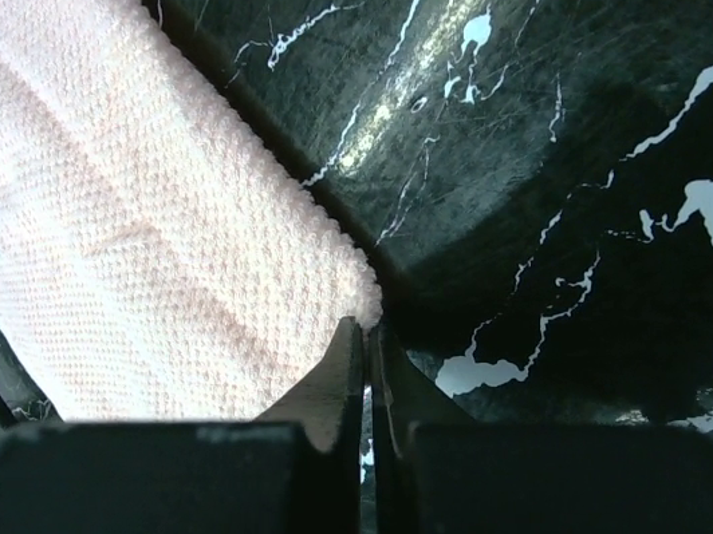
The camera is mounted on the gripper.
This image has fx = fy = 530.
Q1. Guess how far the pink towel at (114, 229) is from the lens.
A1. 20.4cm

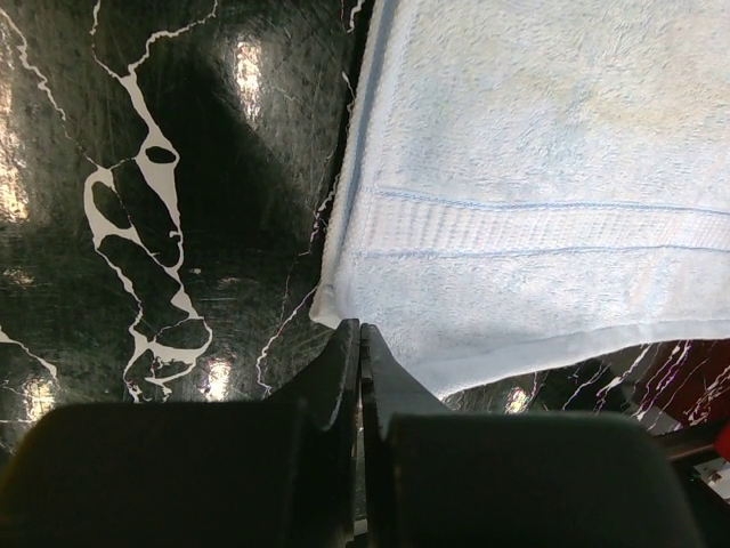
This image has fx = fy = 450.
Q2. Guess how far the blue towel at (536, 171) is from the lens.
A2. 16.7cm

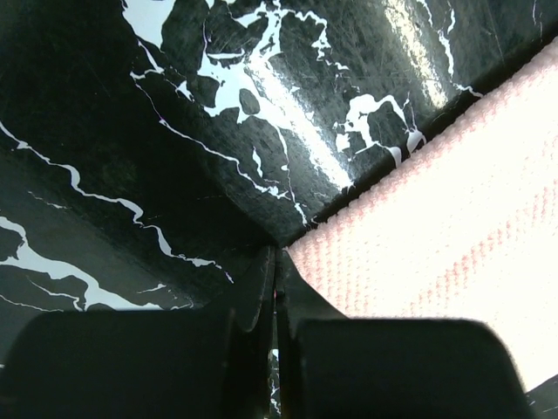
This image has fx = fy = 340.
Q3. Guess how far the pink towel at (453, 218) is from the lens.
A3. 16.4cm

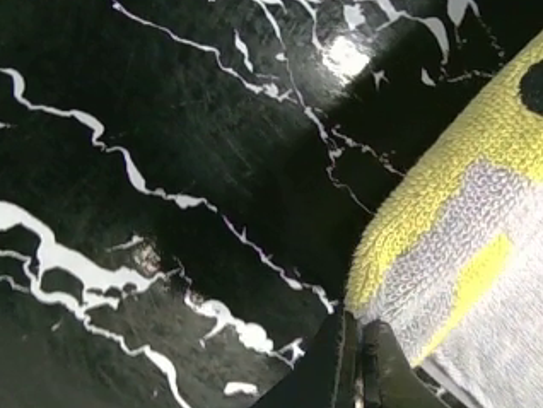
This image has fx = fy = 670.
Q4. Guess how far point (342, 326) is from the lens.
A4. 13.3cm

